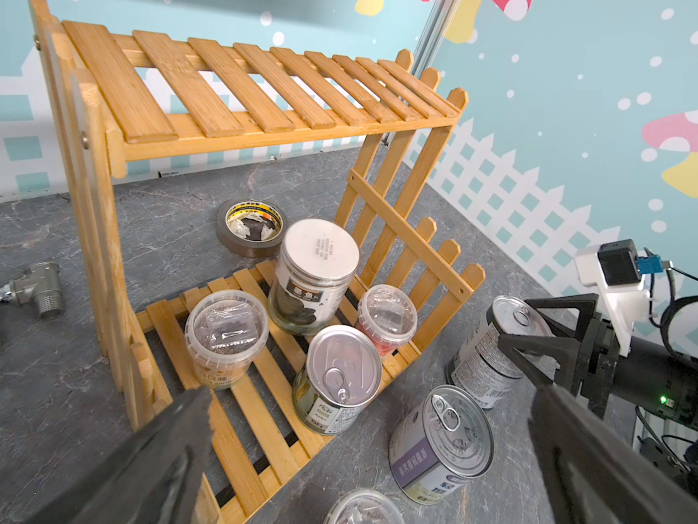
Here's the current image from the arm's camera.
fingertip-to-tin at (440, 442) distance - 25.3 cm
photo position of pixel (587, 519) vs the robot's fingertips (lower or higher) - lower
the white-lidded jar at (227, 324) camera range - 30.1 cm
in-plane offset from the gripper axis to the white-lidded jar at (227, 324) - 12.5 cm to the left / 12.6 cm down
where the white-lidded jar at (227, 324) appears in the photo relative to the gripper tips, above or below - above
